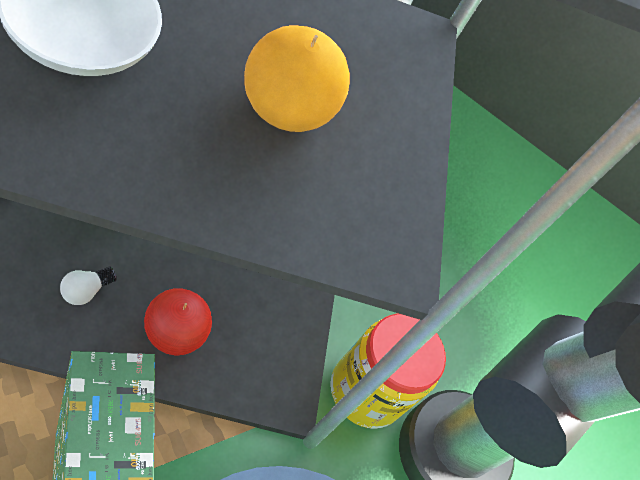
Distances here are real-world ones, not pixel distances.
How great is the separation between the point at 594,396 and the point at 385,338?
21.9 centimetres

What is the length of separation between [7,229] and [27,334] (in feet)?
0.386

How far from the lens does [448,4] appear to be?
1105 millimetres

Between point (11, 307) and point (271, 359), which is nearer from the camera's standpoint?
point (11, 307)

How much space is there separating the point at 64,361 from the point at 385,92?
39.6 centimetres

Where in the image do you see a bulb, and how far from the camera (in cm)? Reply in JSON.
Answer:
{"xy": [85, 284], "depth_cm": 80.9}

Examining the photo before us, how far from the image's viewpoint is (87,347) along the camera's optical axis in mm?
813

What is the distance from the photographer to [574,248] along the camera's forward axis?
43.38 inches

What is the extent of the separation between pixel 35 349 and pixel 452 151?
597 mm

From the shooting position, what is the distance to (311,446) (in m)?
0.839

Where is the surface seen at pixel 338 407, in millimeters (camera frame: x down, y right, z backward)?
(152, 17, -759)

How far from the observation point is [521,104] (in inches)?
45.03

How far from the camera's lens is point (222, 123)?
0.630 meters

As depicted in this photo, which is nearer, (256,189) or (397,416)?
(256,189)

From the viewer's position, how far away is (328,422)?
78.5 centimetres

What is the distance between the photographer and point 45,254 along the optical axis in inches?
33.35

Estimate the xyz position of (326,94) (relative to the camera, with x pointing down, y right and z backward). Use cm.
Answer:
(-10.5, 0.5, -59.9)

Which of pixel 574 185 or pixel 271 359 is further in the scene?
pixel 271 359
